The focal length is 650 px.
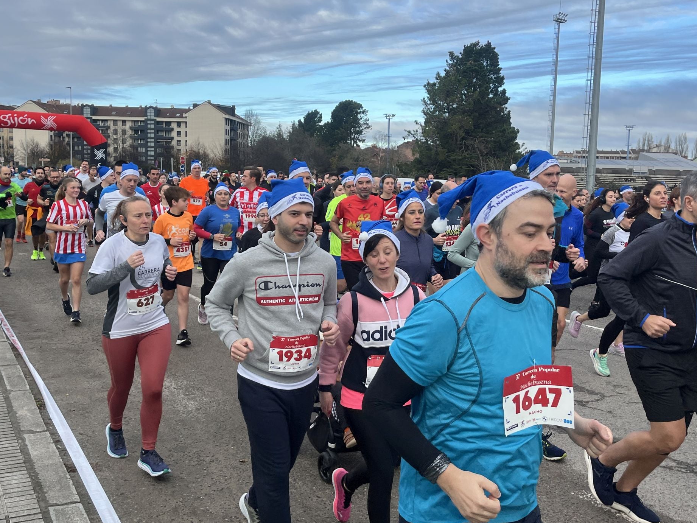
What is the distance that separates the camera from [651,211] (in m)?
7.25

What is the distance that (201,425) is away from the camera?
5.63 metres

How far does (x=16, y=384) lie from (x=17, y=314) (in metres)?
4.01

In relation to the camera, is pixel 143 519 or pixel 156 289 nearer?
pixel 143 519

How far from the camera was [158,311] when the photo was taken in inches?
193

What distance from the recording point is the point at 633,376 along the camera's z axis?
3.96 m

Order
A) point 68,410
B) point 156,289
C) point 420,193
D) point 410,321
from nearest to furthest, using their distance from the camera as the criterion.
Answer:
1. point 410,321
2. point 156,289
3. point 68,410
4. point 420,193

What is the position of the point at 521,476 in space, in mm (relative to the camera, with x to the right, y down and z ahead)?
(555, 690, 2076)

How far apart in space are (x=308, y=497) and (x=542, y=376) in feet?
8.83

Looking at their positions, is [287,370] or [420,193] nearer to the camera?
[287,370]

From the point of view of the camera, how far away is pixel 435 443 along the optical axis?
2102 mm

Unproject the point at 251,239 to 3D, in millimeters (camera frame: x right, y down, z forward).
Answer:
(-1096, -247, 7363)

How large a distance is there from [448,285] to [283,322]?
1.64 meters

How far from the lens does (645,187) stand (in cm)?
735

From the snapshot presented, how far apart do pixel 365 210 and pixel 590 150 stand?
1285cm

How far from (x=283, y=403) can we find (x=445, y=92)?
49.7 metres

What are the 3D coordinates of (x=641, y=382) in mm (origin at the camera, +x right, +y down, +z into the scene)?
(1768, 728, 3897)

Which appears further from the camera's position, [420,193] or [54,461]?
[420,193]

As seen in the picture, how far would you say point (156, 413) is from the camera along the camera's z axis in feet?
15.1

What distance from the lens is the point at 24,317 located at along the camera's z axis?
9601 mm

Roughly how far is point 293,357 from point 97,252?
195 cm

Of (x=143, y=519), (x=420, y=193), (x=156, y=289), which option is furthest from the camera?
(x=420, y=193)

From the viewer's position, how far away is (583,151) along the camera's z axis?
4521cm
